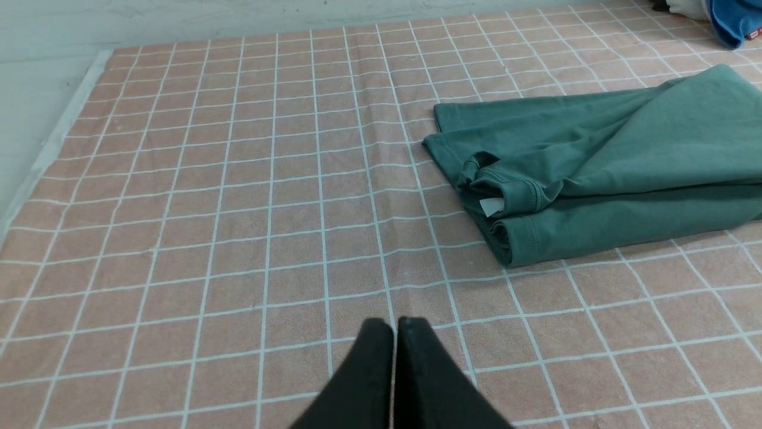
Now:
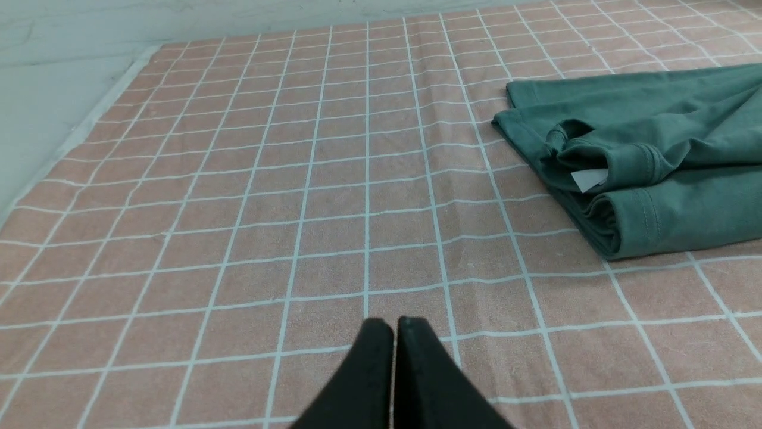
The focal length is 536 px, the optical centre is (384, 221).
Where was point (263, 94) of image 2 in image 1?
[220, 108]
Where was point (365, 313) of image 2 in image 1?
[327, 315]
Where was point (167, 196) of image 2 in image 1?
[148, 214]
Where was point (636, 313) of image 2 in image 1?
[522, 308]
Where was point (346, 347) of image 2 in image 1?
[317, 343]
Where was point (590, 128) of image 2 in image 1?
[497, 159]
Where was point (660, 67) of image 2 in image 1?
[559, 90]
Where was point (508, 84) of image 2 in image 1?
[435, 106]
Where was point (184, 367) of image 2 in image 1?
[188, 364]
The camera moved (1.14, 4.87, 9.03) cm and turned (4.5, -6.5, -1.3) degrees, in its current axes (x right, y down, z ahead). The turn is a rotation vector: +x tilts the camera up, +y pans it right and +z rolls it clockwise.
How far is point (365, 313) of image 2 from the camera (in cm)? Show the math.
In image 1: (327, 315)
Lens distortion: small
Corrected for the turn = (327, 315) rotated by (-4.5, 6.5, 1.3) degrees = (385, 358)
Parallax in y = 358 - 313 = 45 px
Pixels from centre = 358 - 221 = 137 px
Depth = (focal length * move down - pixels from centre * move ahead) / parallax = (536 * 4.87 - 137 * 9.03) / 45 = (2610.32 - 1237.11) / 45 = 1373.21 / 45 = 30.5 cm
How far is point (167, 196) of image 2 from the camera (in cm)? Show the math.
In image 1: (148, 214)
Lens distortion: small
Corrected for the turn = (148, 214) rotated by (-4.5, 6.5, 1.3) degrees = (217, 251)
Parallax in y = 251 - 196 = 55 px
Pixels from centre = 251 - 221 = 30 px
Depth = (focal length * move down - pixels from centre * move ahead) / parallax = (536 * 4.87 - 30 * 9.03) / 55 = (2610.32 - 270.9) / 55 = 2339.42 / 55 = 42.5 cm
